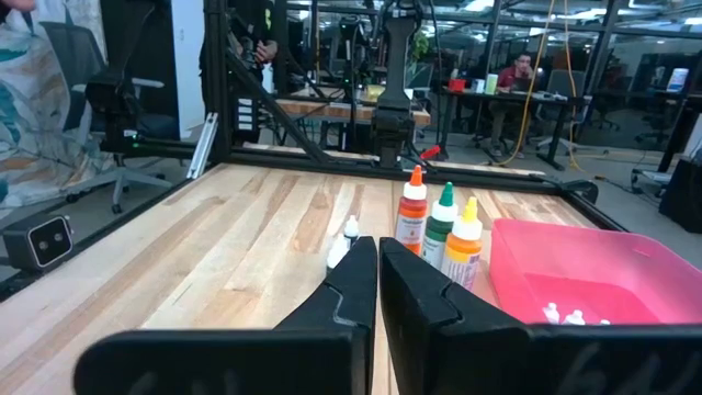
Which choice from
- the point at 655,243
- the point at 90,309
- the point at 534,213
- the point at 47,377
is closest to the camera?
the point at 47,377

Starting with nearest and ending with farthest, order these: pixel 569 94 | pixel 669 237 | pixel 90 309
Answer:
pixel 90 309
pixel 669 237
pixel 569 94

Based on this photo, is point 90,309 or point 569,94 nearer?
point 90,309

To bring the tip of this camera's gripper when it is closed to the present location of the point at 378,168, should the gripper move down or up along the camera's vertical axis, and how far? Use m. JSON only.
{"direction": "up", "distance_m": 0.081}

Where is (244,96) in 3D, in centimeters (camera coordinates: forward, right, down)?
(83.6, -24.7, -23.7)

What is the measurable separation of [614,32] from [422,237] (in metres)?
5.116

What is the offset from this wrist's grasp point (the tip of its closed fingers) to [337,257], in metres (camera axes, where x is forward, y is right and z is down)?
(0.288, -0.024, 0.048)

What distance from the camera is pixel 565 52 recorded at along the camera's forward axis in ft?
13.222

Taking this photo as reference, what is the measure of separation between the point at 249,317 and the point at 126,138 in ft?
2.217

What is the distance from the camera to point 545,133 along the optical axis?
4515 millimetres

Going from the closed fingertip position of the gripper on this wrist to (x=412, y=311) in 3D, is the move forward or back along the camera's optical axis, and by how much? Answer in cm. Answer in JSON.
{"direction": "back", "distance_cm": 3.8}

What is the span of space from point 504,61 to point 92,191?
14.302 ft

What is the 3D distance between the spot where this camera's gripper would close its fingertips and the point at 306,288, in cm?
29.7

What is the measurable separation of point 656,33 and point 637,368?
5.600 metres

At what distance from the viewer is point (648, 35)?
13.244 feet

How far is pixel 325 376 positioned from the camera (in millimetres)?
34

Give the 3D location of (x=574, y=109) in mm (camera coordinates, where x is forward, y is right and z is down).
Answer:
(4159, 2645, -1033)

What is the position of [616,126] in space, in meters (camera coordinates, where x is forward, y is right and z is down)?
(4.366, 3.311, -0.869)

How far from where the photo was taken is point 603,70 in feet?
13.900

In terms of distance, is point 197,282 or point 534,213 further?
point 534,213

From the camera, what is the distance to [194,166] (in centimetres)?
69.6

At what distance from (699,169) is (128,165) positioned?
4.512 m

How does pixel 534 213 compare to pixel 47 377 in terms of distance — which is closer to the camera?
pixel 47 377

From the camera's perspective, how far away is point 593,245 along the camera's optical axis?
42.9cm

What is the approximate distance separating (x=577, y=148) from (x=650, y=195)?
1.350 meters

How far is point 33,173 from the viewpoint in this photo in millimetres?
2548

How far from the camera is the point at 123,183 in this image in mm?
2703
